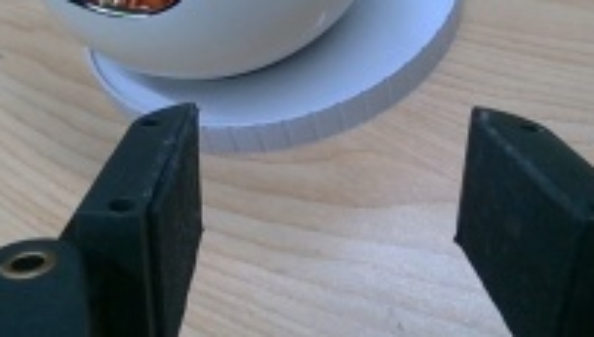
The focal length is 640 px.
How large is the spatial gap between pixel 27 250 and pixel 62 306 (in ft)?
0.038

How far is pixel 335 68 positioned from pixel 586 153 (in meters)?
0.092

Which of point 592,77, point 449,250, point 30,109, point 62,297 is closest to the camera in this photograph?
point 62,297

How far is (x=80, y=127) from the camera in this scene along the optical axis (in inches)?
10.48

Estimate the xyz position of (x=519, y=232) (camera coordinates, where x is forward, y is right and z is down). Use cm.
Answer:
(8.7, 3.0, 0.9)

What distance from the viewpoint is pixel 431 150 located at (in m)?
0.225

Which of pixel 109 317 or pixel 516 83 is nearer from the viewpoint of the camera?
pixel 109 317

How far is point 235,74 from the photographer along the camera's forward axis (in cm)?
22.6

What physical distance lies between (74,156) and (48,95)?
0.044m

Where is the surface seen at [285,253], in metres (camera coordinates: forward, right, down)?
(0.212, -0.004, 0.028)

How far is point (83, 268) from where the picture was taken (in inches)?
2.71

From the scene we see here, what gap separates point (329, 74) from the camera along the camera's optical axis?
237 mm

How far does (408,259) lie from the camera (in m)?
0.202

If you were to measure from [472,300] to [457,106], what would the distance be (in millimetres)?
76

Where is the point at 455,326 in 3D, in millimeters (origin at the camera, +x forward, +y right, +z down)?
(188, 46, 45)

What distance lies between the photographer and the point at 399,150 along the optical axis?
22.8 cm

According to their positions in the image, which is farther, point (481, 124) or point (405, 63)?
point (405, 63)

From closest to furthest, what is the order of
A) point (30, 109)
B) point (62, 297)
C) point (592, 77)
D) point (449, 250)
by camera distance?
point (62, 297), point (449, 250), point (592, 77), point (30, 109)

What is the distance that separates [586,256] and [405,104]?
169mm

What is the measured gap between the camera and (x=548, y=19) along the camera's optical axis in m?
0.252

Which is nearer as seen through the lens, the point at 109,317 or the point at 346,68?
the point at 109,317

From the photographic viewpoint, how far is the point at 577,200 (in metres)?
0.076
